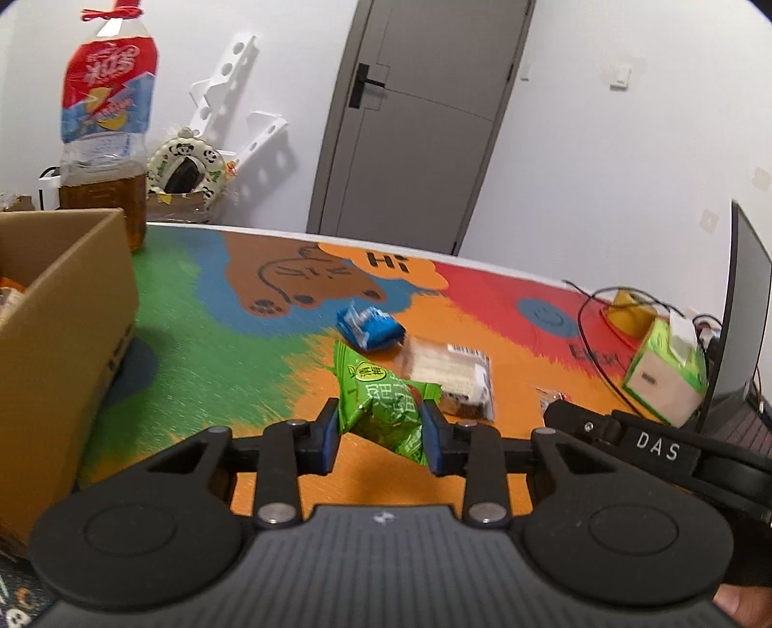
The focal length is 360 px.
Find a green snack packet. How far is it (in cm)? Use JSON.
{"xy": [381, 401], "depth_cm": 14.2}
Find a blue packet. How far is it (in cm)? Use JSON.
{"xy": [372, 329], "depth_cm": 26.9}
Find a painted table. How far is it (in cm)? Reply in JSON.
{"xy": [203, 338], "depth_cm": 25.0}
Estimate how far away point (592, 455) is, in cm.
7.9
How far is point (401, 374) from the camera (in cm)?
24.7
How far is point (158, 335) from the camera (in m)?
0.239
